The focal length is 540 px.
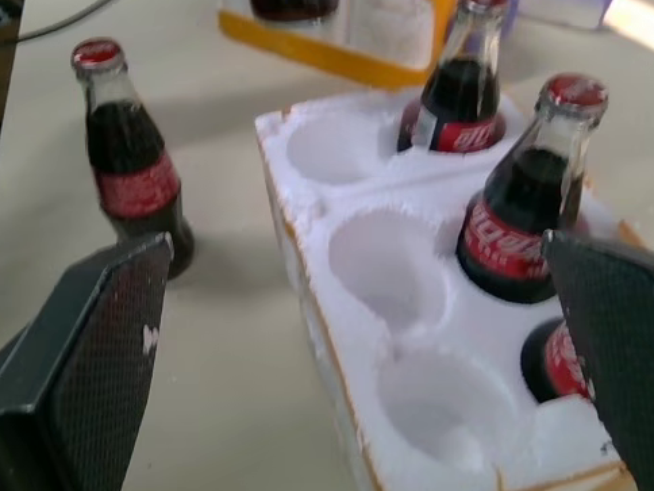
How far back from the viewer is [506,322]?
0.275m

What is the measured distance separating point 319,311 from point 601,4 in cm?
53.8

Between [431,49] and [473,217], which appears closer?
[473,217]

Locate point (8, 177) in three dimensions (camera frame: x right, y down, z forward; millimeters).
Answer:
(-288, -61, 454)

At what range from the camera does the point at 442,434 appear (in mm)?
241

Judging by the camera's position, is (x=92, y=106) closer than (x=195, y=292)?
Yes

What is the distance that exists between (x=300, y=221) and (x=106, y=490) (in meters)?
0.241

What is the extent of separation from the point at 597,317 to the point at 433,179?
24.6 centimetres

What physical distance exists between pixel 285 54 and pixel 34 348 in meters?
0.560

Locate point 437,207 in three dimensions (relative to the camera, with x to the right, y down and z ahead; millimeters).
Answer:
(62, -22, 311)

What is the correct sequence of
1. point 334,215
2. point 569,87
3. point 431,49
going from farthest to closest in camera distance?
point 431,49, point 334,215, point 569,87

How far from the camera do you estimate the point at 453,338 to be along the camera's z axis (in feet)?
0.908

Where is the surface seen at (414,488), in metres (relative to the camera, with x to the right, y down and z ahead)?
(0.034, 0.096, 0.218)

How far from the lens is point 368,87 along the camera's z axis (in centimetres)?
55.2

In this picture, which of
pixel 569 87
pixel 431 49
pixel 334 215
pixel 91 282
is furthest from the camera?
pixel 431 49

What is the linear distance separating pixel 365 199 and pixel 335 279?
6.2 cm

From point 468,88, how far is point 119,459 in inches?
11.58

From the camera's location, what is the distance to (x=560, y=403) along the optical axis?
24.4 cm

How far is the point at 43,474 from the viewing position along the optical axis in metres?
0.059

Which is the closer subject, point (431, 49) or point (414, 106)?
point (414, 106)

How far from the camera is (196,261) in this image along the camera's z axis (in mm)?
396

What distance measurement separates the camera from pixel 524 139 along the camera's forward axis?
253mm

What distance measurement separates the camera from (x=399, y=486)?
21.8 centimetres
